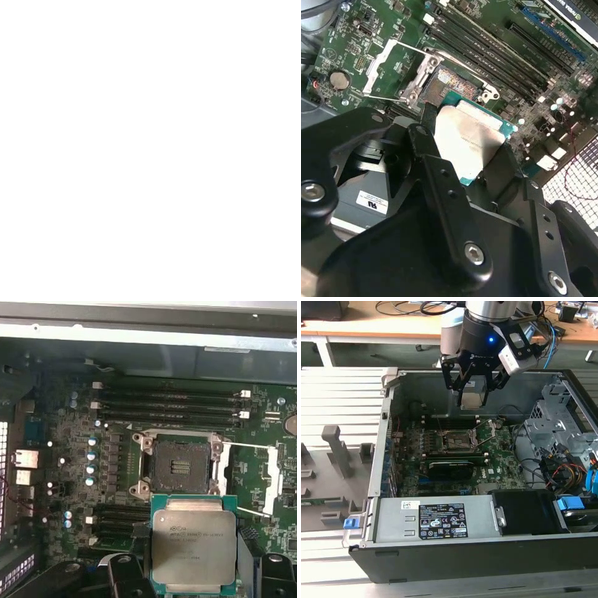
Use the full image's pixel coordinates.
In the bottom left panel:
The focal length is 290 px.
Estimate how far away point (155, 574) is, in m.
0.144
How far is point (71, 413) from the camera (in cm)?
30.7
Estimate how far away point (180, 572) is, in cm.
14.4
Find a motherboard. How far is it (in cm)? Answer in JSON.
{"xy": [89, 460], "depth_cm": 30.5}
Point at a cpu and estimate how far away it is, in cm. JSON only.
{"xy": [194, 554], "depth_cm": 14.3}
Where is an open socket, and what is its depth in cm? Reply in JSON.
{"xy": [172, 466], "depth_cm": 30.0}
